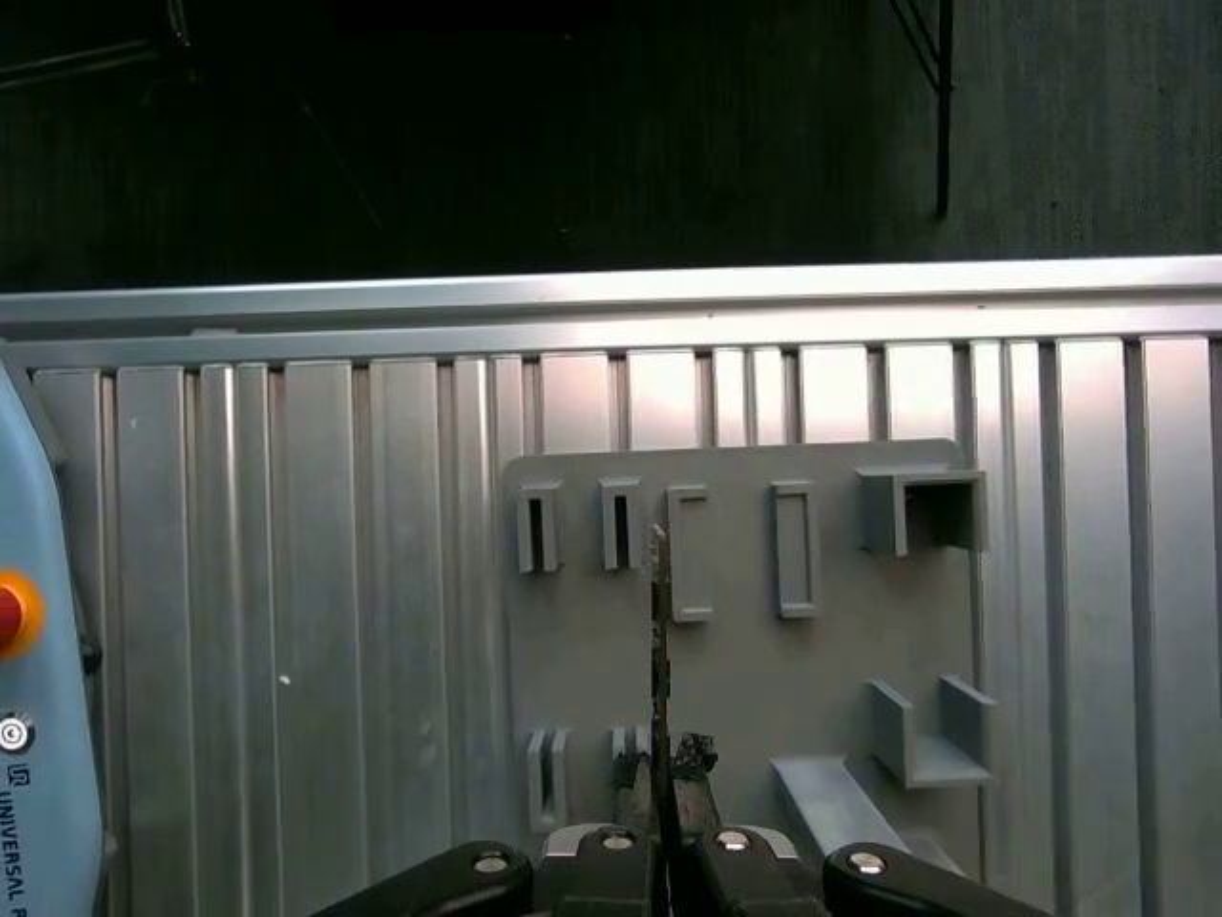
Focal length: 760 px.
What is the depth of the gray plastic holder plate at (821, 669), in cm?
34.2
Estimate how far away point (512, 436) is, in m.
0.347
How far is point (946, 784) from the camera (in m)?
0.300
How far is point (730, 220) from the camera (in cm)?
115.5
